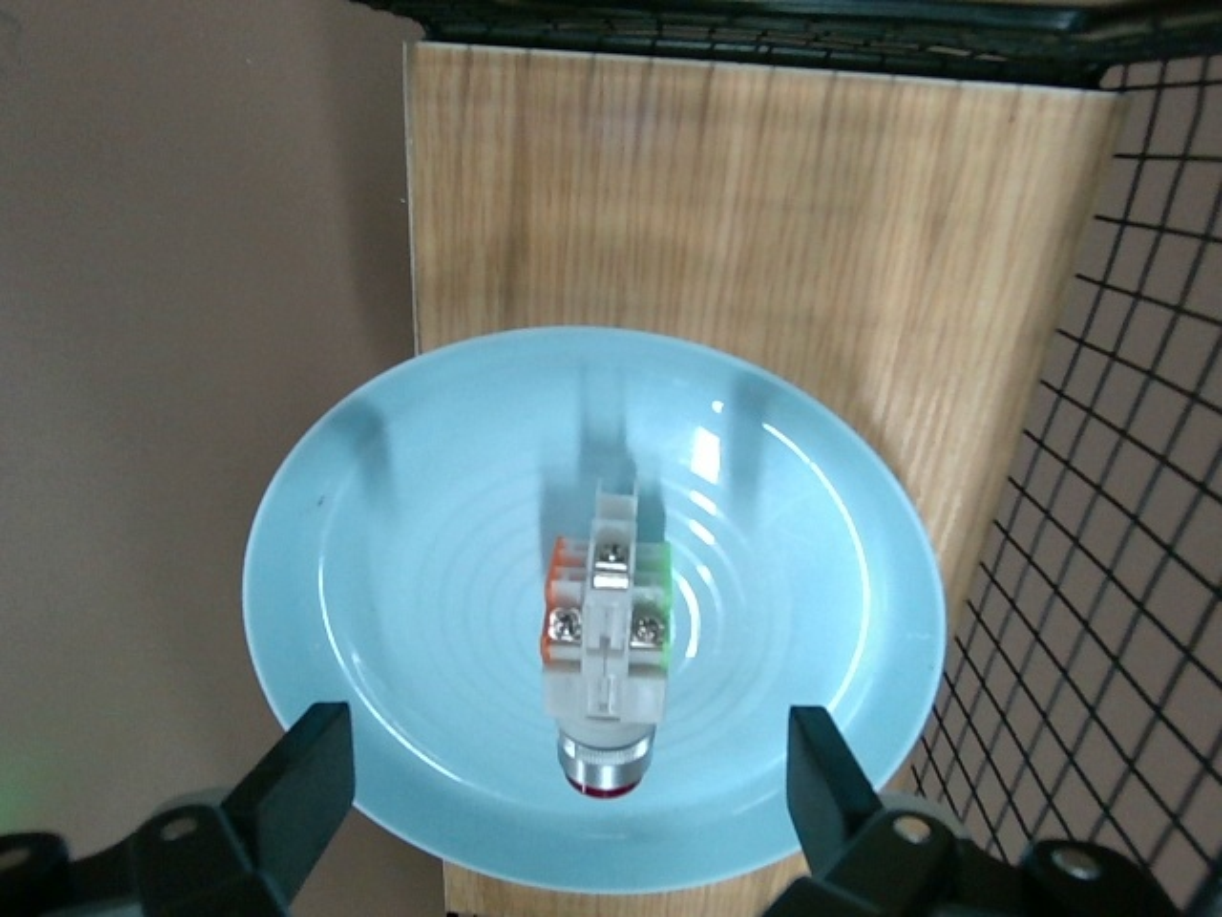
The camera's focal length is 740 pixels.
| width across the button | 0.029 m. |
